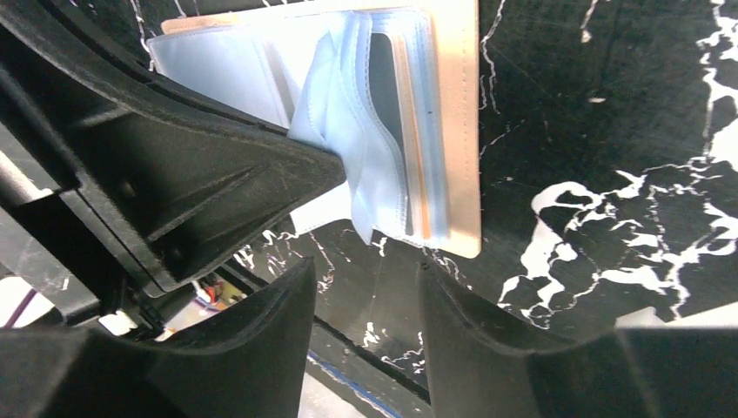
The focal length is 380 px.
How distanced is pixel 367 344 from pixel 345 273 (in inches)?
3.17

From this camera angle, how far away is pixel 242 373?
63mm

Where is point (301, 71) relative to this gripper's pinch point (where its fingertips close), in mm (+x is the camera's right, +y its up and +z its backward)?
(-26, 76, -3)

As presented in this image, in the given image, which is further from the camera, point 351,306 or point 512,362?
point 351,306

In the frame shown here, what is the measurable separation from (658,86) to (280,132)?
0.119m

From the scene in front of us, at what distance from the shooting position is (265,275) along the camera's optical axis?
324 millimetres

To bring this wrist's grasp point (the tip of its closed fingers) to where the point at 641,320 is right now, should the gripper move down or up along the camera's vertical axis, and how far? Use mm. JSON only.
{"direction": "down", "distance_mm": 21}

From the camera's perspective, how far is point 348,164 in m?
0.155

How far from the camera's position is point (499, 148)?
131mm

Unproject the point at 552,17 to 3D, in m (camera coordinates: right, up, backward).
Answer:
(0.049, 0.052, -0.100)

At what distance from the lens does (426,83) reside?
0.125m

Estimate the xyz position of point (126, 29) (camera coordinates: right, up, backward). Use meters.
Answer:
(-0.142, 0.107, -0.217)

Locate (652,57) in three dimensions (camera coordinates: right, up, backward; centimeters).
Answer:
(7.0, 3.9, -9.3)

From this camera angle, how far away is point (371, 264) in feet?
0.726

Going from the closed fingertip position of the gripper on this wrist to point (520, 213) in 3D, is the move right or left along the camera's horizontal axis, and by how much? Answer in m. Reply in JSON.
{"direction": "right", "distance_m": 0.059}

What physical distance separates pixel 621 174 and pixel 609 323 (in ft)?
0.228

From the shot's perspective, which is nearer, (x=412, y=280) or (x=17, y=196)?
(x=17, y=196)

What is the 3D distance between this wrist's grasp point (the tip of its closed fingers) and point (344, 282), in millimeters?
110

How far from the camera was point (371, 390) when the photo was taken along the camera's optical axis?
35.5cm

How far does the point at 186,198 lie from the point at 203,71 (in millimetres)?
74

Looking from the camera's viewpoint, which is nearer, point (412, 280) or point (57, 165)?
point (57, 165)

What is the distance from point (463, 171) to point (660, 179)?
0.195 ft

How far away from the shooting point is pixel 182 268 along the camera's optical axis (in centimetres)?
13.7

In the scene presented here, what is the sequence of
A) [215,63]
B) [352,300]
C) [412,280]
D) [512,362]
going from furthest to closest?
[352,300]
[412,280]
[215,63]
[512,362]

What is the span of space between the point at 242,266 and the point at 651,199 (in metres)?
0.314

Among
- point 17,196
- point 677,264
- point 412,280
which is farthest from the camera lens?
point 412,280

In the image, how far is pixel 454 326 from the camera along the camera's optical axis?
8.2 cm
